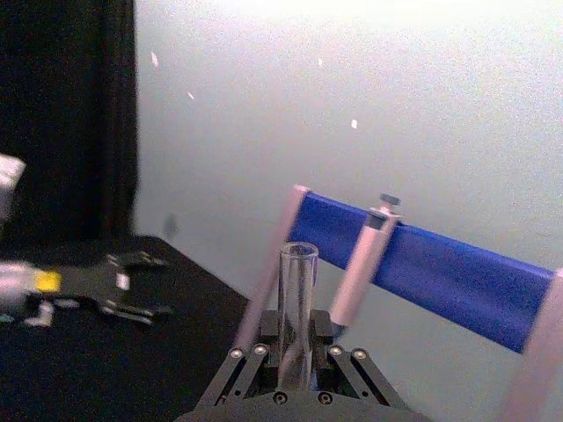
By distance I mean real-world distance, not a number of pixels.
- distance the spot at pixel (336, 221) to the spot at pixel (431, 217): 13.3 cm
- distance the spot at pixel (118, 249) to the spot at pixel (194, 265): 18.4 cm
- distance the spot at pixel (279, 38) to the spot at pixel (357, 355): 57.1 cm
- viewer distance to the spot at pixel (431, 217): 43.7 cm
